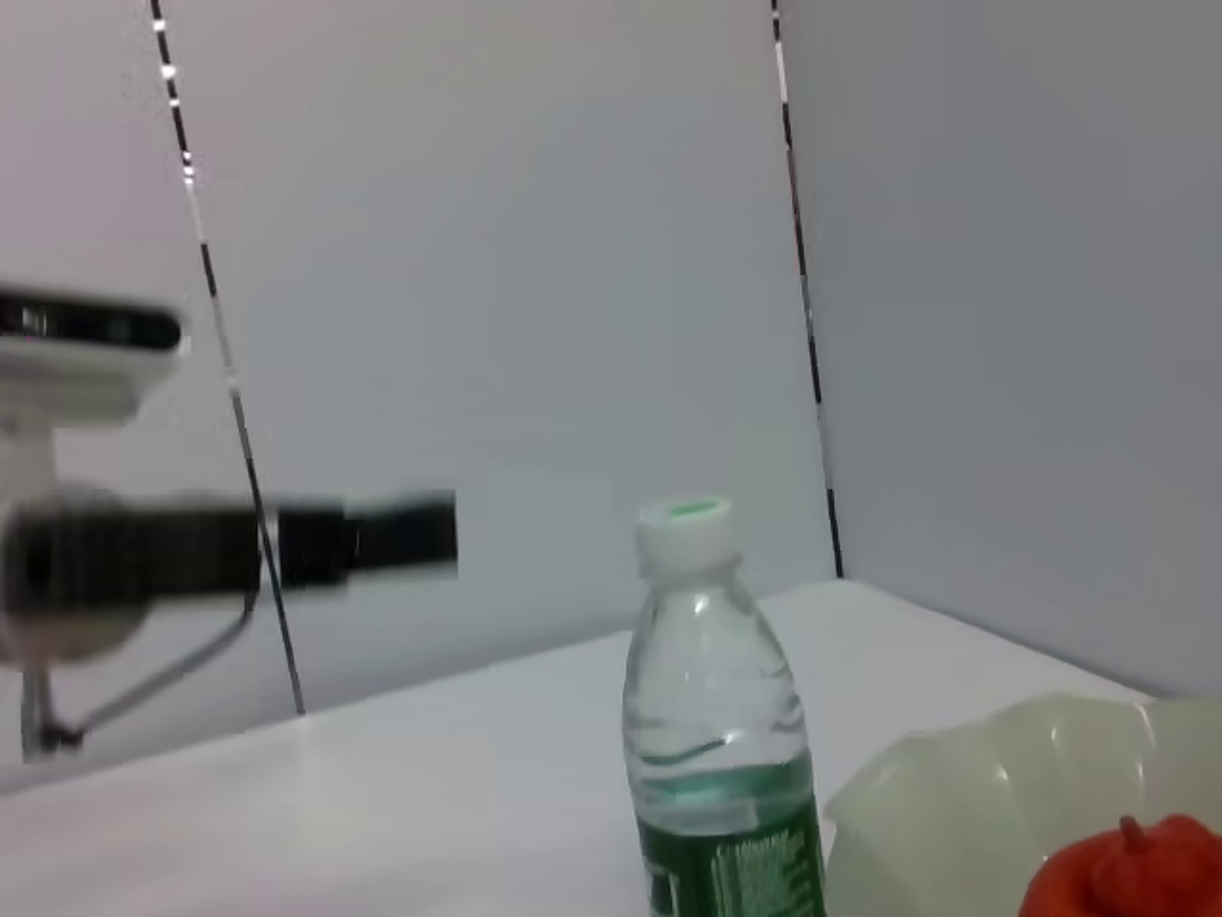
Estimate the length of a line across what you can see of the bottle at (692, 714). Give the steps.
Real size ≈ 5.7 cm
Edges: (622, 722), (801, 703)
Size in the image = √((801 − 622)² + (722 − 703)²) = 180 px
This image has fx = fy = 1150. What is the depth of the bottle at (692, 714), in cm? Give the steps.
Distance from the camera = focal length × real size ÷ size in the image = 1150 × 5.7 ÷ 180 = 36.4 cm
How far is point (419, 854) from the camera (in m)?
0.543
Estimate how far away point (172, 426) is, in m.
0.730
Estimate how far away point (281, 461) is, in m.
0.752
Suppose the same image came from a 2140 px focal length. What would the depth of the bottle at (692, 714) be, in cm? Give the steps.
Distance from the camera = focal length × real size ÷ size in the image = 2140 × 5.7 ÷ 180 = 67.8 cm
